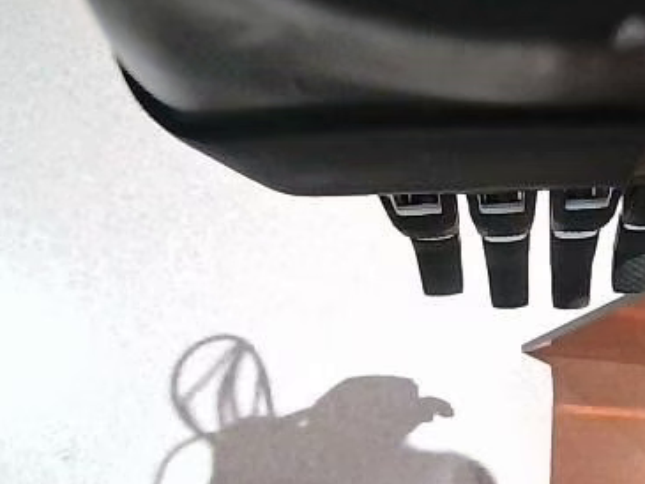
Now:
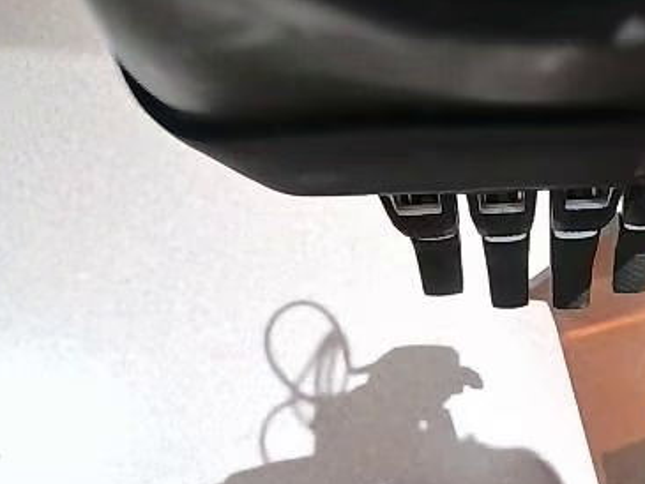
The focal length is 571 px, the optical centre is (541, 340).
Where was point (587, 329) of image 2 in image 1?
[583, 408]
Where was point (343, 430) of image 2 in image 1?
[290, 426]
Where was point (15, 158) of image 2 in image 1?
[69, 43]
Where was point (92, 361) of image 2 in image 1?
[51, 260]
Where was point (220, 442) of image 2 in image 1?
[148, 393]
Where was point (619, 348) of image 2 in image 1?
[610, 439]
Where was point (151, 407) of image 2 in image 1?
[90, 329]
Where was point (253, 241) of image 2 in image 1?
[274, 203]
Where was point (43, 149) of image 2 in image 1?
[102, 45]
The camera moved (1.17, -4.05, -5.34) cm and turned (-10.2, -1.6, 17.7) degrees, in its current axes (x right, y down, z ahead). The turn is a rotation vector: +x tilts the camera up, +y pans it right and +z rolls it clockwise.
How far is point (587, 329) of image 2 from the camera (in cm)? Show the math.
Same point in image 1: (583, 408)
Lens distortion: small
Without the rotation = (583, 408) rotated by (10.2, 1.6, -17.7) degrees = (602, 289)
Shift in y = 289 - 329 = -40 px
Pixels from centre = 289 - 340 = -51 px
Depth = (focal length · move down - pixels from centre · move ahead) / shift = (571 · (-4.05) - (-51) · (-5.34)) / (-40) = (-2312.55 - 272.34) / (-40) = -2584.89 / (-40) = 64.6 cm
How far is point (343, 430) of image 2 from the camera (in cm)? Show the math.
Same point in image 1: (290, 426)
Lens distortion: small
Without the rotation = (290, 426) rotated by (10.2, 1.6, -17.7) degrees = (335, 392)
Shift in y = 392 - 430 = -38 px
Pixels from centre = 392 - 340 = 52 px
Depth = (focal length · move down - pixels from centre · move ahead) / shift = (571 · (-4.05) - 52 · (-5.34)) / (-38) = (-2312.55 - (-277.68)) / (-38) = -2034.87 / (-38) = 53.5 cm
